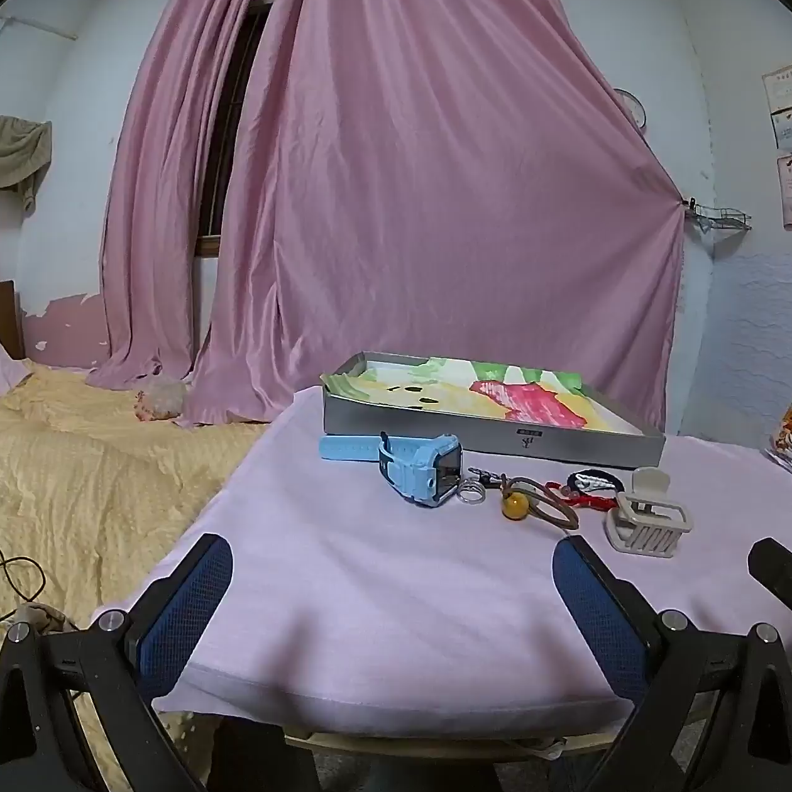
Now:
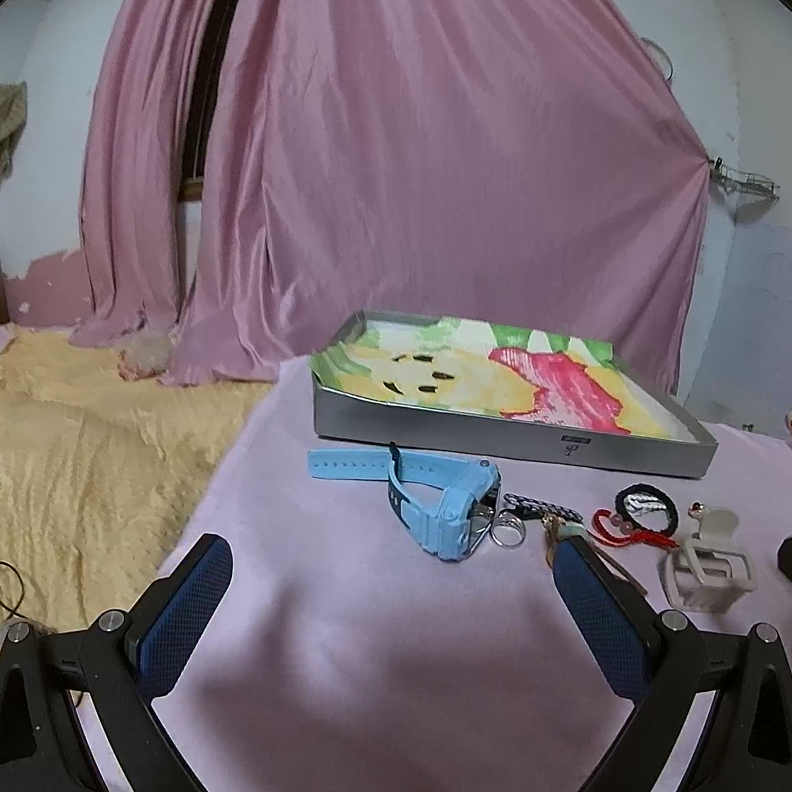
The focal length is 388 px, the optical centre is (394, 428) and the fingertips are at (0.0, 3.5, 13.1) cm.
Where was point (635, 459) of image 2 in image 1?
[590, 454]
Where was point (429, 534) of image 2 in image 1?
[406, 482]
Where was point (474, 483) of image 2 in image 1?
[440, 444]
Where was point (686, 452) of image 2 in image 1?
[636, 444]
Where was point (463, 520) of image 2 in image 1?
[430, 467]
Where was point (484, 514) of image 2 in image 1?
[452, 477]
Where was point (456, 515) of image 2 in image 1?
[425, 463]
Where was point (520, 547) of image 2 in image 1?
[481, 502]
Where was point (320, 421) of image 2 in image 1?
[328, 423]
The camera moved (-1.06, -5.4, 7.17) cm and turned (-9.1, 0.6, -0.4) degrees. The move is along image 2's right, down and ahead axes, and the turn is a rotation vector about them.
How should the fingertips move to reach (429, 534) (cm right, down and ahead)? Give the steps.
In image 1: (406, 482)
Lens distortion: small
Without the rotation = (406, 482) rotated by (9.1, -0.6, 0.4) degrees = (402, 420)
Parallax in y = 420 − 534 = -114 px
Pixels from centre = 420 − 428 = -8 px
Depth = (focal length × move down − pixels from centre × move ahead) ÷ parallax = (388 × (-5.4) − (-8) × 7.17) ÷ (-114) = (-2095.2 − (-57.36)) ÷ (-114) = -2037.84 ÷ (-114) = 17.9 cm
Right of the camera = (x − centre x) × depth ÷ focal length = (429 − 394) × 17.9 ÷ 388 = 1.6 cm
Down from the camera = (y − centre y) × depth ÷ focal length = (534 − 428) × 17.9 ÷ 388 = 4.9 cm
From the fingertips = (right, down, depth) − fingertips = (1.6, 4.9, 17.9) − (0.0, 3.5, 13.1) = (1.6, 1.4, 4.8) cm
Would closing now pinch that exact spot? no
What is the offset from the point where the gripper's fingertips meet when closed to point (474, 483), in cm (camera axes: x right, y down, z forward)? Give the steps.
In image 1: (440, 444)
Lens distortion: small
Without the rotation = (440, 444) rotated by (9.1, -0.6, 0.4) degrees = (436, 382)
Parallax in y = 382 − 483 = -101 px
Pixels from centre = 382 − 428 = -46 px
Depth = (focal length × move down − pixels from centre × move ahead) ÷ parallax = (388 × (-5.4) − (-46) × 7.17) ÷ (-101) = (-2095.2 − (-329.82)) ÷ (-101) = -1765.38 ÷ (-101) = 17.5 cm
Right of the camera = (x − centre x) × depth ÷ focal length = (474 − 394) × 17.5 ÷ 388 = 3.6 cm
Down from the camera = (y − centre y) × depth ÷ focal length = (483 − 428) × 17.5 ÷ 388 = 2.5 cm
From the fingertips = (right, down, depth) − fingertips = (3.6, 2.5, 17.5) − (0.0, 3.5, 13.1) = (3.6, -1.0, 4.4) cm
Would closing now pinch that exact spot? no
